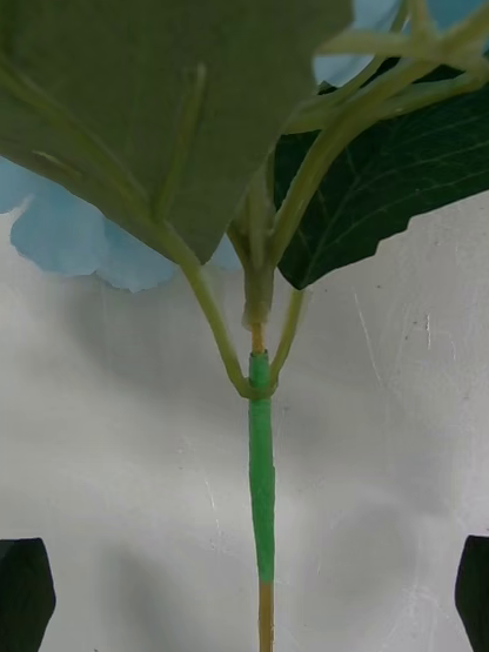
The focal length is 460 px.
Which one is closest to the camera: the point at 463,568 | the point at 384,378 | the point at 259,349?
the point at 259,349

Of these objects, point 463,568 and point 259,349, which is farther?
point 463,568

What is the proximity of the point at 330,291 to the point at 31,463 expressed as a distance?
0.101 meters

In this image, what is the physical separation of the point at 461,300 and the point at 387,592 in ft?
0.260

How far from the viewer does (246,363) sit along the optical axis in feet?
0.410

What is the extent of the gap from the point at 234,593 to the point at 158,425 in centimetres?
5.2

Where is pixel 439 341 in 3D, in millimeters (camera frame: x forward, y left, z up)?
(116, -49, -4)

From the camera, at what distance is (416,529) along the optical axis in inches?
4.70

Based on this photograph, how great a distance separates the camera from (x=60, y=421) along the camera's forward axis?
134 mm

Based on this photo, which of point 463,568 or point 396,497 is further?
point 396,497

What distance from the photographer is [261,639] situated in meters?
0.128

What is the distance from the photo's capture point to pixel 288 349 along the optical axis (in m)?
0.122

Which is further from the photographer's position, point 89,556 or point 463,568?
point 89,556

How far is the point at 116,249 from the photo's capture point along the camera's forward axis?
0.127m

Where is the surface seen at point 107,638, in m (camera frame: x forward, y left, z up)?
(0.136, 0.041, -0.093)

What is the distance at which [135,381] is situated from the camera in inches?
5.10

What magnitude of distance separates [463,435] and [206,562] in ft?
0.255

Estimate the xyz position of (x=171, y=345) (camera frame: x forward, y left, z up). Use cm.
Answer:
(12.7, 2.0, -0.5)

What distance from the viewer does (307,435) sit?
123 mm

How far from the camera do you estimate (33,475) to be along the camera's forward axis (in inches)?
5.39

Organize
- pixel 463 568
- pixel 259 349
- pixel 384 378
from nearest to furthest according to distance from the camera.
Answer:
1. pixel 259 349
2. pixel 463 568
3. pixel 384 378

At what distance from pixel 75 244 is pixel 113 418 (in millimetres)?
49

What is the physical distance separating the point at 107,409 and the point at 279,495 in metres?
0.054
